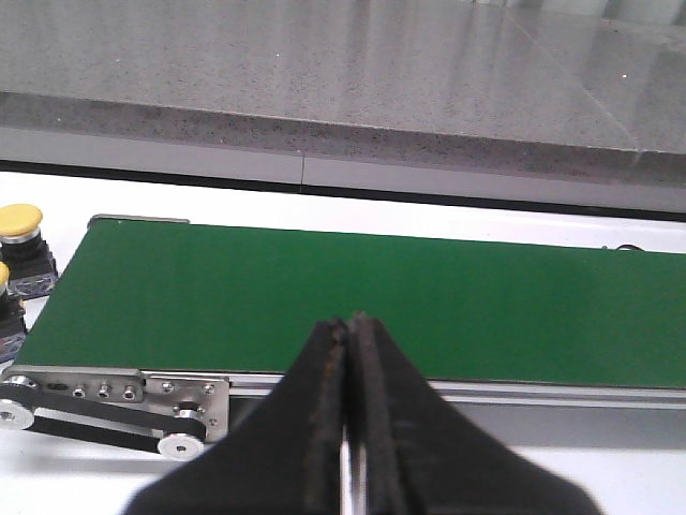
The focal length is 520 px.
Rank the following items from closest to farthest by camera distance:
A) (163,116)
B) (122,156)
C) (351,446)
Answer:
(351,446)
(163,116)
(122,156)

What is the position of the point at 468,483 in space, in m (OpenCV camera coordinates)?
(0.014, 0.028, 0.060)

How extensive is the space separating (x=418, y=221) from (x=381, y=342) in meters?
0.501

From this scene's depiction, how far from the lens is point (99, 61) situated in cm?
61.8

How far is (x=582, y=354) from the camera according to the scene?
0.370m

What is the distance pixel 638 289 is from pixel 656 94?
17.59 inches

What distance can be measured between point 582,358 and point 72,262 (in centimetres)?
37.2

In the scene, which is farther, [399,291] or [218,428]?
[399,291]

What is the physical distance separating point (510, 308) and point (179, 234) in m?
0.267

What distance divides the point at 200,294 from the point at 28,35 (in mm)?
497

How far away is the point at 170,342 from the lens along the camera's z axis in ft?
1.116

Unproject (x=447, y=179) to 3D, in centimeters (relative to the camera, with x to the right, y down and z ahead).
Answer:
(12.1, -6.3, 61.7)

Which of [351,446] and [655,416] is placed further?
[655,416]

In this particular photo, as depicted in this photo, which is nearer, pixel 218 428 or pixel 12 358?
pixel 218 428

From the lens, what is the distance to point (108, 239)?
0.413 metres

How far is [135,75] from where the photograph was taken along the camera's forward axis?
59.6 cm

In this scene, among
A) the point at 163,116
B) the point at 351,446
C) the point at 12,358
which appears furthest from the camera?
the point at 163,116

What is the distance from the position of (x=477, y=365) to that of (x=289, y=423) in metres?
0.301

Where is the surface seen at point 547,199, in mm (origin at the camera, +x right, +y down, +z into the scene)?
(246, -42, 639)

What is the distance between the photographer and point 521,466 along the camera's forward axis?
0.211 feet

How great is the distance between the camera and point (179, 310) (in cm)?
36.4

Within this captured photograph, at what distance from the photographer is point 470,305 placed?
15.67 inches

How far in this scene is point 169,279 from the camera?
386 millimetres
